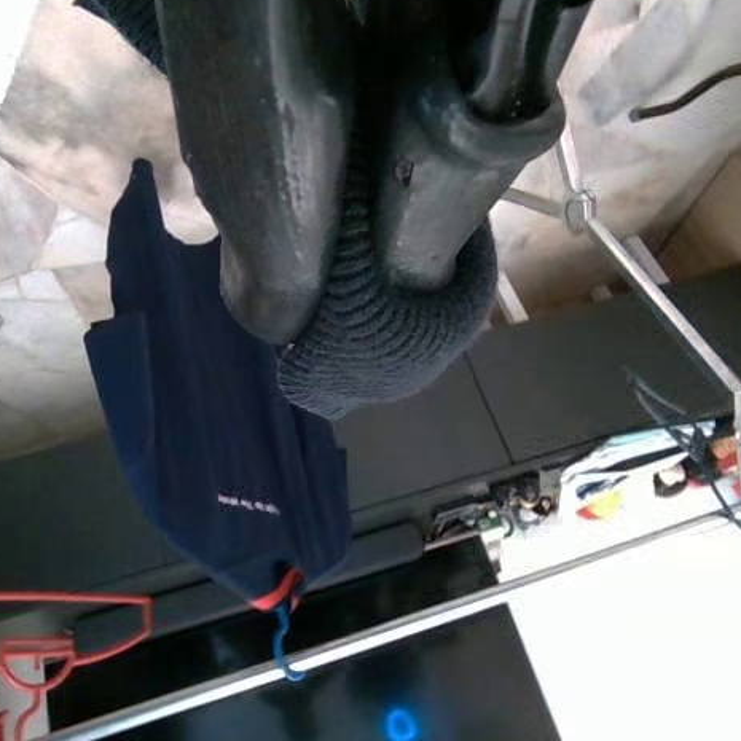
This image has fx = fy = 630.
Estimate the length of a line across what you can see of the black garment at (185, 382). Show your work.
Actual size ≈ 51.9 cm
Endpoints: (108, 256), (307, 581)
Apparent size = sqrt((307 - 108)^2 + (581 - 256)^2) = 381 px
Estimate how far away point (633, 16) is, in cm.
108.4
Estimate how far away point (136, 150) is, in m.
1.03
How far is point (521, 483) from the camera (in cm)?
137.5
